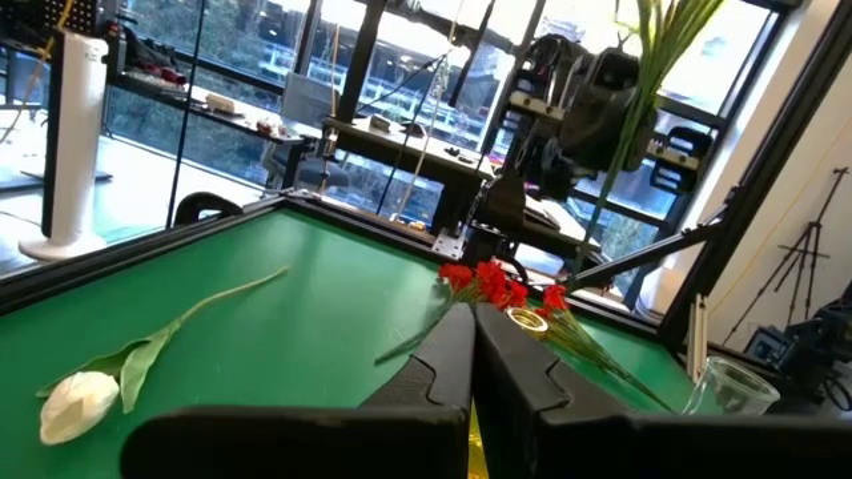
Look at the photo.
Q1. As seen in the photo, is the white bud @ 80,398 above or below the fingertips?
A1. below

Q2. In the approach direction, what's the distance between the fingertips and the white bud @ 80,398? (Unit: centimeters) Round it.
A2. 10

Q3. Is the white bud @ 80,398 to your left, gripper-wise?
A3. yep

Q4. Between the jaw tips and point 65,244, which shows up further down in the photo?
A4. the jaw tips

